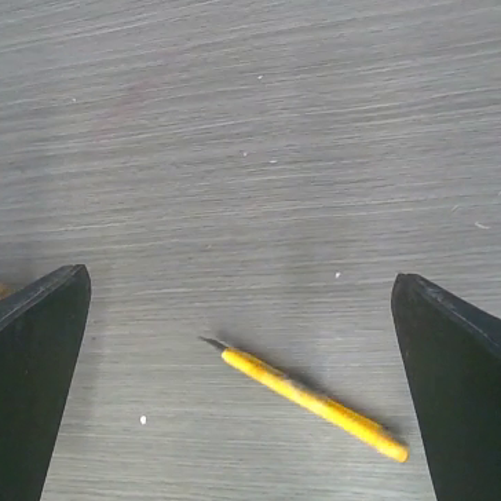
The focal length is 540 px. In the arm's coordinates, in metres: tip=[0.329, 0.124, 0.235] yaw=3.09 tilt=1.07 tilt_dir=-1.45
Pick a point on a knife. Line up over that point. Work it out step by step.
Knife: pixel (314, 403)
Spot straight below the gripper: (340, 300)
Gap right in the picture ≈ -0.018 m
Gap up in the picture ≈ -0.067 m
Picture right, in the arm's axes = (cos(yaw), sin(yaw)) = (cos(3.09), sin(3.09)) = (-0.999, 0.052)
Picture up, in the arm's axes = (-sin(yaw), cos(yaw)) = (-0.052, -0.999)
Move = gap right * picture right + gap up * picture up = -0.018 * (-0.999, 0.052) + (-0.067) * (-0.052, -0.999) = (0.021, 0.066) m
New position = tip + move = (0.329, 0.124) + (0.021, 0.066) = (0.350, 0.190) m
Length of the move = sqrt(0.021^2 + 0.066^2) = 0.069 m
Lined up already (within 0.02 m)? 0.069 >= 0.02, so no
